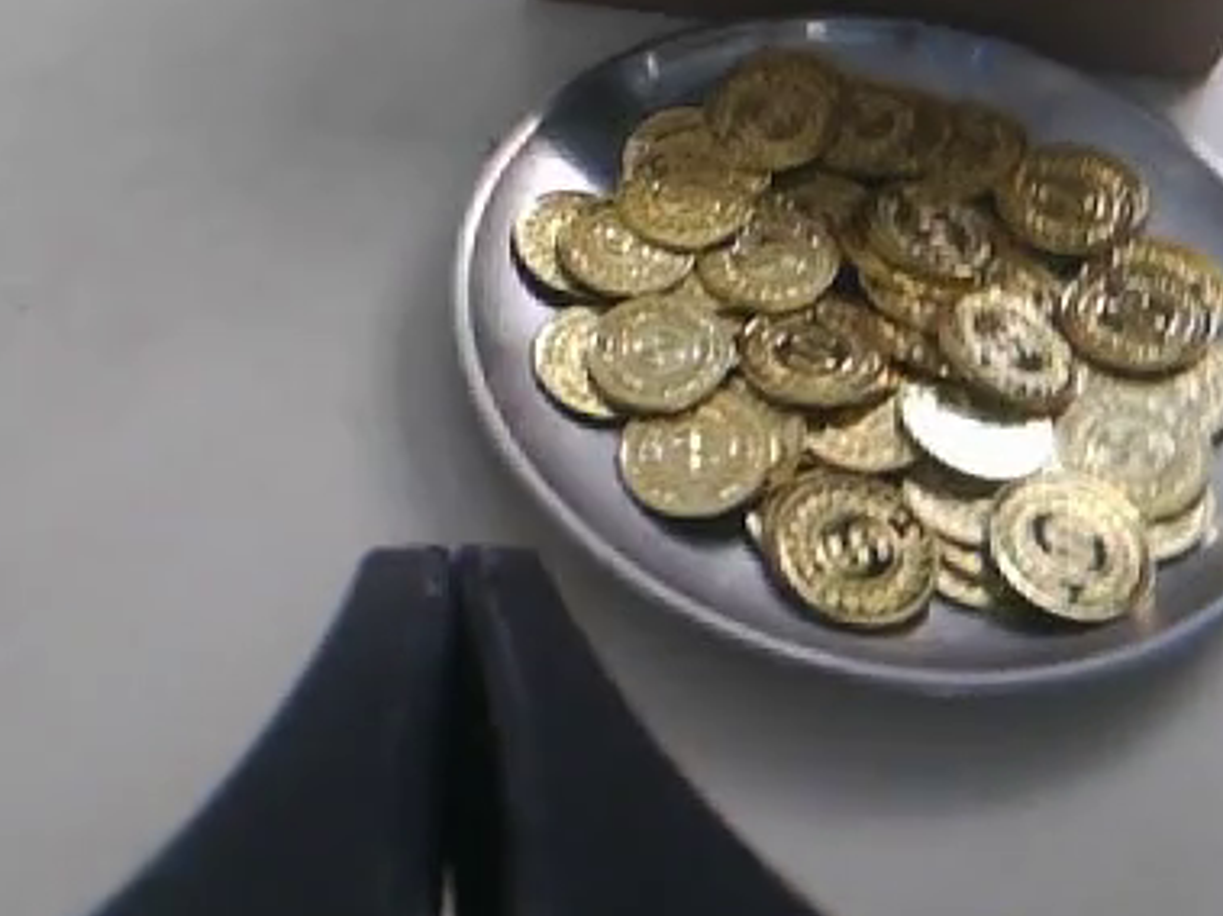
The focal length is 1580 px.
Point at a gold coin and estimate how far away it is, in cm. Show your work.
Position in the image: (1063, 530)
Endpoints: (992, 548), (1143, 548)
Size in the image = 1143 - 992 = 151 px
True size ~ 3.1 cm
Depth = focal length * true size / size in the image = 1580 * 3.1 / 151 = 32.4 cm
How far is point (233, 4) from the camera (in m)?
0.47
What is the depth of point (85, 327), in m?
0.39
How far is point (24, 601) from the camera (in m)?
0.33
